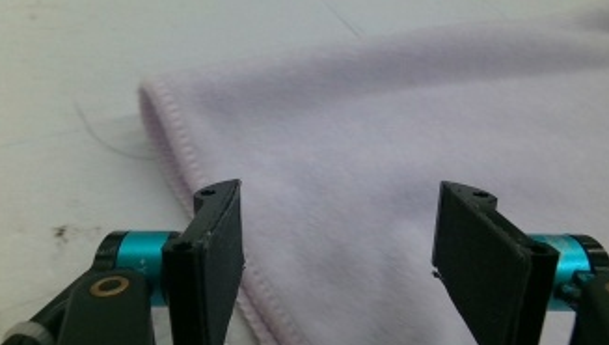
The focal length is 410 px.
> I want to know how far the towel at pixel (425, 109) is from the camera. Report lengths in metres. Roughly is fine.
0.19m
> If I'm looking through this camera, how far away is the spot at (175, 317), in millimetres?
68mm
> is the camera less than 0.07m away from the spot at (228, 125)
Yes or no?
no
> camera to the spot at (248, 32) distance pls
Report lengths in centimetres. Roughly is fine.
20cm
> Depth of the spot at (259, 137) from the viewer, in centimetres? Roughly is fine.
15cm
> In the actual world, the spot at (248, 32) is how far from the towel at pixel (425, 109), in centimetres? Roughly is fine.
9cm
